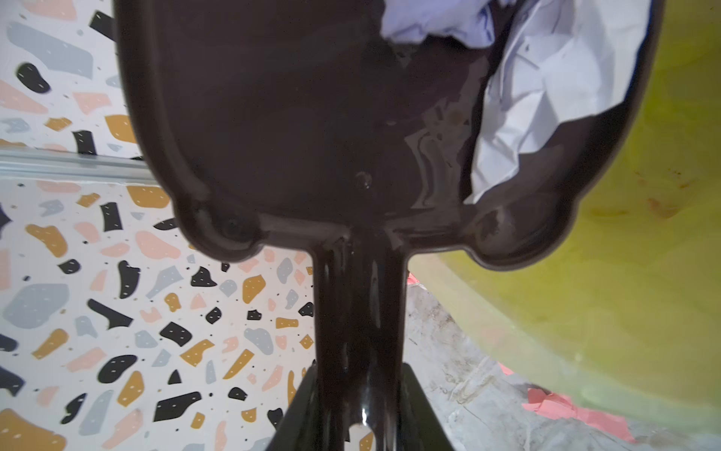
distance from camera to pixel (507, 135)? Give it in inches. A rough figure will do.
3 inches

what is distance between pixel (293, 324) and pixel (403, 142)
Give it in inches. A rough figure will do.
21 inches

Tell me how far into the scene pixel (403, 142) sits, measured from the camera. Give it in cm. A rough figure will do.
8 centimeters

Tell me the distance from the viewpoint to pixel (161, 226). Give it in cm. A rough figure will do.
48 centimeters

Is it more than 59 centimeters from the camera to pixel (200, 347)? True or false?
false

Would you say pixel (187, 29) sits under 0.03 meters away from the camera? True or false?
false

